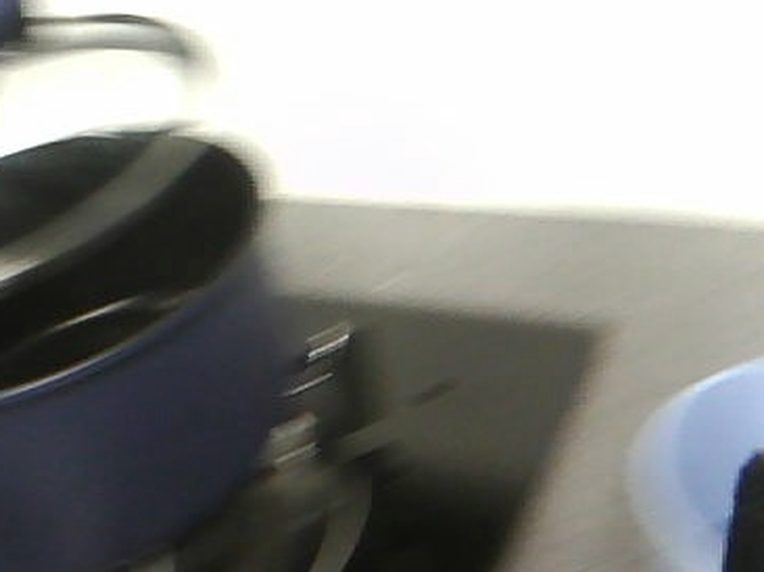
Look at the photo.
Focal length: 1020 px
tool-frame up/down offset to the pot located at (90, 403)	down by 7.2 centimetres
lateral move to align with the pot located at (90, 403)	left by 7.1 centimetres
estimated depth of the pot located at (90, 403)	29.2 centimetres
